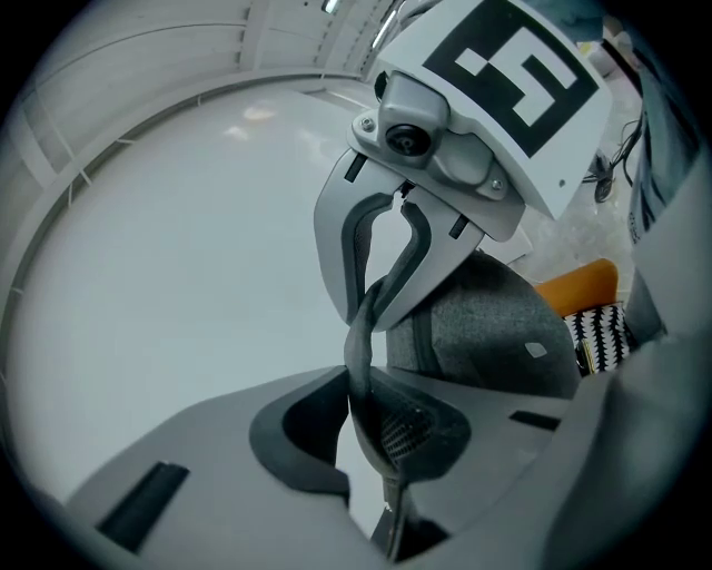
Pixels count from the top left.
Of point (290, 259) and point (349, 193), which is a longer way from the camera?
point (290, 259)

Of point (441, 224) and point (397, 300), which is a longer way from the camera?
point (397, 300)

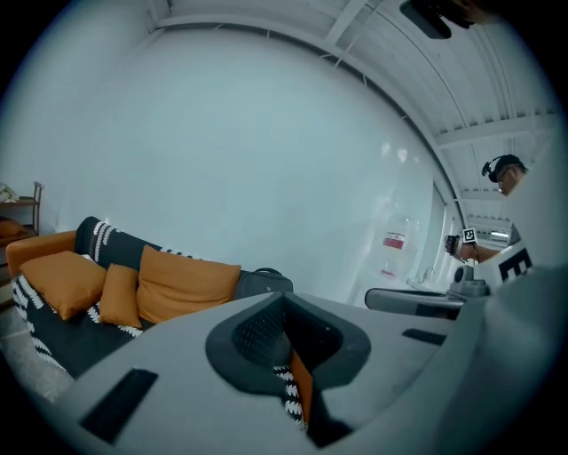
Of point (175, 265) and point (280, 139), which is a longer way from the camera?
point (280, 139)

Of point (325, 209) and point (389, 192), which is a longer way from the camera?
point (389, 192)

